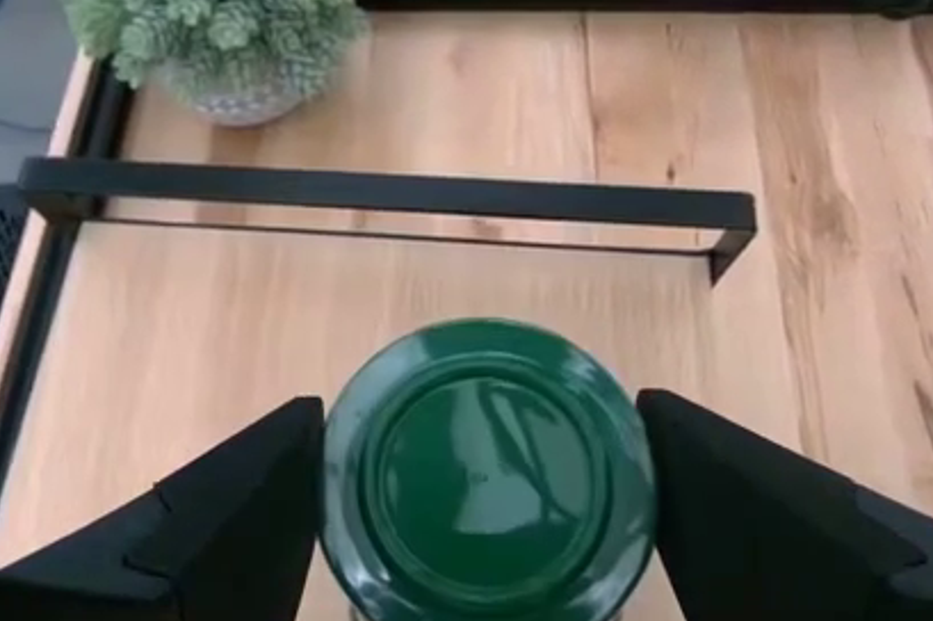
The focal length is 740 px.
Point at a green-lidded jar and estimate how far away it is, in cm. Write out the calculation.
Position in the image: (489, 469)
Opposite edges: (322, 494), (653, 494)
Apparent size = 653 - 322 = 331 px
Real size ≈ 4.1 cm
Depth = focal length · real size / apparent size = 740 · 4.1 / 331 = 9.2 cm
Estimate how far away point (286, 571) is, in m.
0.083
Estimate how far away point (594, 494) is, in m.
0.090
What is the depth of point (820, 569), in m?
0.063
